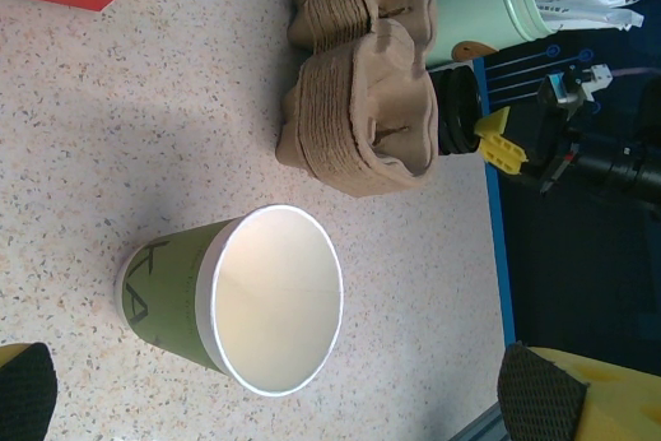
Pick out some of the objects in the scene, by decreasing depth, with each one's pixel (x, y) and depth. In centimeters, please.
1. white paper-wrapped straw: [557, 24]; 46.0 cm
2. white paper-wrapped straw: [619, 18]; 43.2 cm
3. green paper cup: [256, 298]; 29.0 cm

